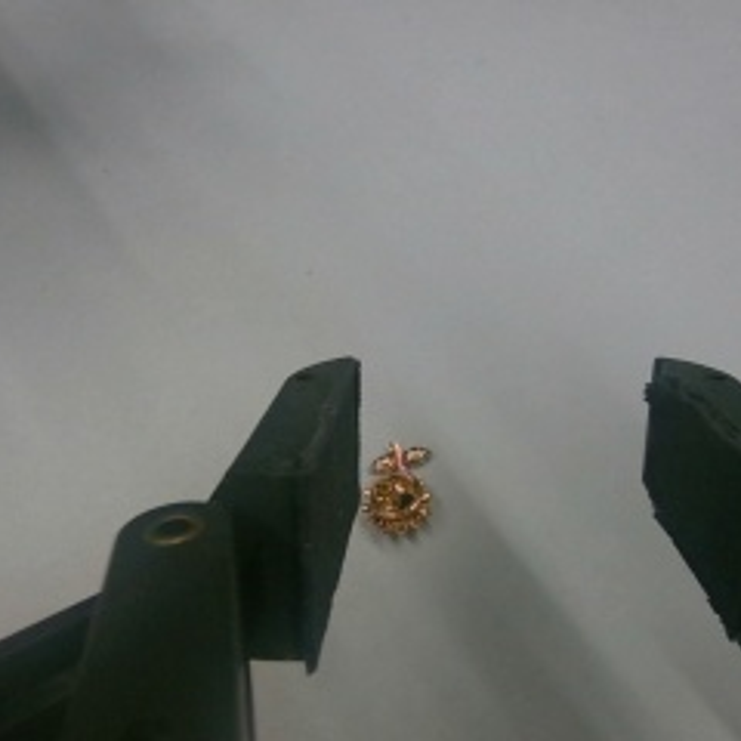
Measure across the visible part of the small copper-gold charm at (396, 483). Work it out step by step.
Real span: about 2.0 cm
Edge pixels: (396, 446), (396, 535)
Span in pixels = 535 - 446 = 89 px
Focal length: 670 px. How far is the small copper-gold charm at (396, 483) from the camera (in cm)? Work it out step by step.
Distance = focal length * real span / span in pixels = 670 * 2.0 / 89 = 15.1 cm
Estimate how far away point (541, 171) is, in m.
0.197
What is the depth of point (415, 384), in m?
0.159
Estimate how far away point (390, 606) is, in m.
0.132
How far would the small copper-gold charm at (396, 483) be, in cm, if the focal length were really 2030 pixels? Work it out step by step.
Distance = focal length * real span / span in pixels = 2030 * 2.0 / 89 = 45.6 cm
